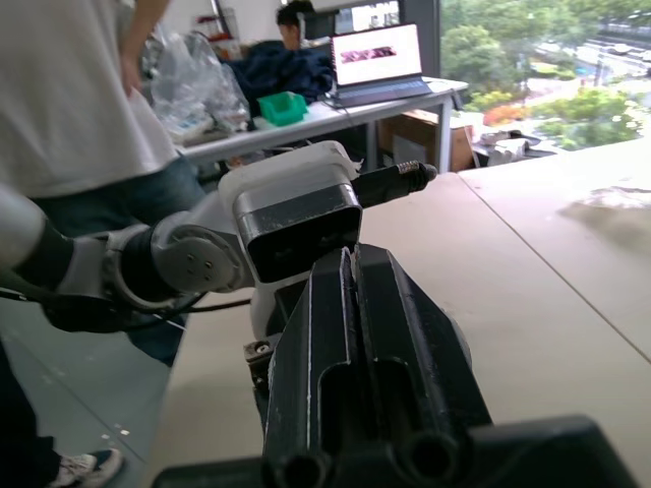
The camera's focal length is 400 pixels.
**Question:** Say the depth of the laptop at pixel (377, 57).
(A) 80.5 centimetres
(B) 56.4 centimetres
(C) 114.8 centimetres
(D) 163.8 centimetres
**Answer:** D

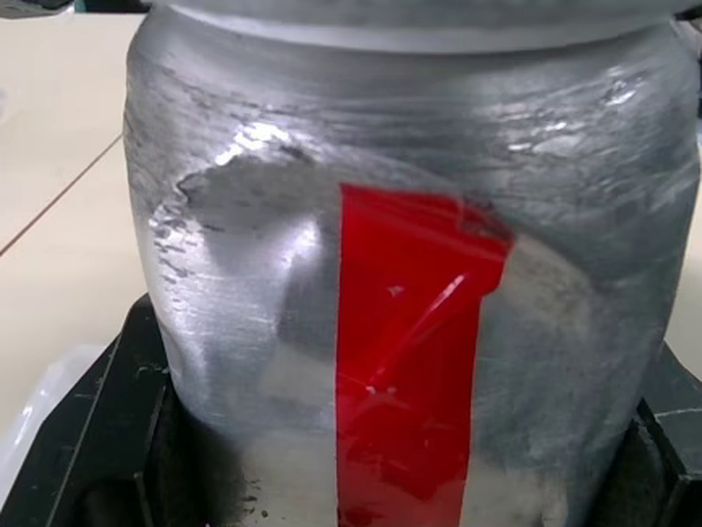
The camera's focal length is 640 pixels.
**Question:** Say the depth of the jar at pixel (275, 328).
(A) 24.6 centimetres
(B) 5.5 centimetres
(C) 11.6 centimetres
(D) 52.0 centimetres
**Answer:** B

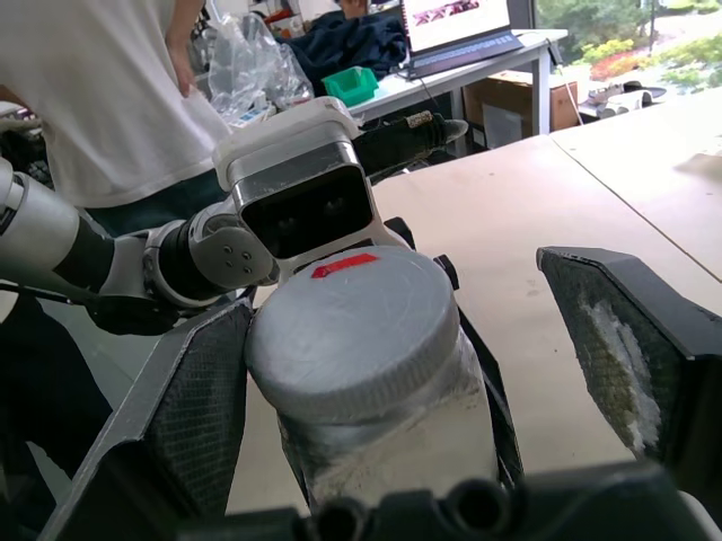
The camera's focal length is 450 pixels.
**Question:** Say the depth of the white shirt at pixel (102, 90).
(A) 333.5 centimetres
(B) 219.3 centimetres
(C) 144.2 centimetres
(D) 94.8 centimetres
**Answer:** D

